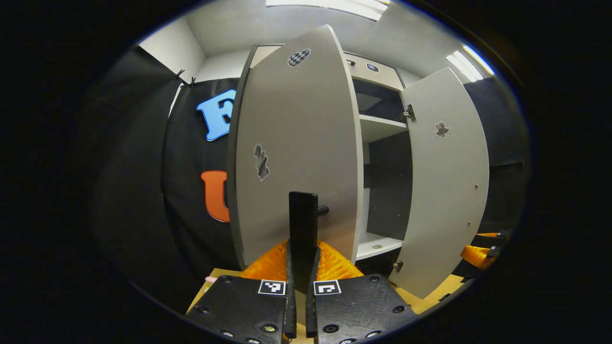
- What's the range from the camera to point (x=384, y=233) (centimeters)?
= 53.5
- which is deeper point (x=345, y=206) or point (x=279, y=135)
= point (x=279, y=135)
- So which is further, point (x=433, y=173) or point (x=252, y=171)?
= point (x=433, y=173)
- Looking at this photo, is point (x=271, y=68) farther from the camera than point (x=300, y=108)?
= yes
- Estimate the distance that separates point (x=300, y=108) and point (x=345, y=206). Answer in centimeters.
= 13.7
- Measure how far point (x=433, y=173) and point (x=271, y=68) are from each other. Answer in centimeters.
= 48.0
